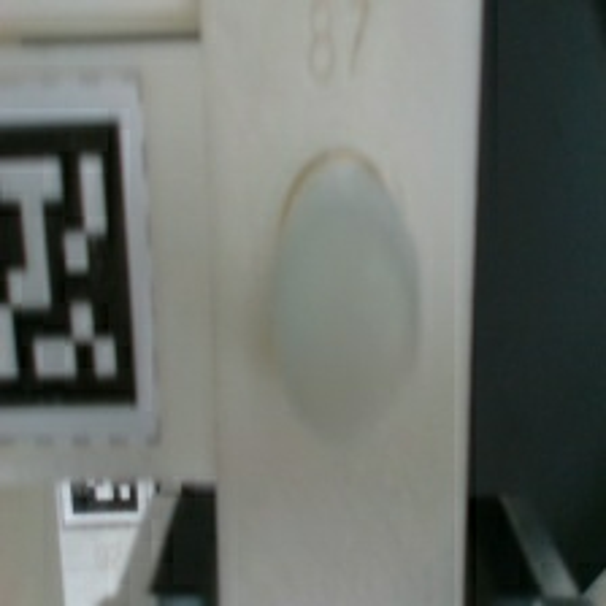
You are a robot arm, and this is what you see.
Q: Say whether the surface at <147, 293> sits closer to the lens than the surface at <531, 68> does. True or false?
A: true
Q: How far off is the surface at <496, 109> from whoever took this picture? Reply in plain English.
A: Estimated at 14.2 centimetres.
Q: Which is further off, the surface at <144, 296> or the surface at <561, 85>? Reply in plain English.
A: It's the surface at <561, 85>.
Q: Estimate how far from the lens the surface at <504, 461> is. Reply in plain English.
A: Roughly 15.9 centimetres.
